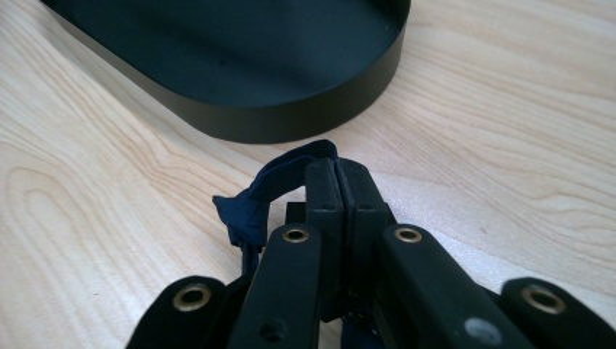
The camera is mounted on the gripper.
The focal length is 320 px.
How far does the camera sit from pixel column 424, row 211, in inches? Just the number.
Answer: 5.4
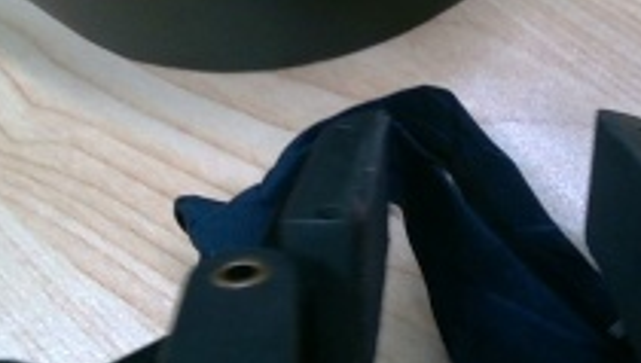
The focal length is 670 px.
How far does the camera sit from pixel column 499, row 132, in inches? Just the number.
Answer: 5.0
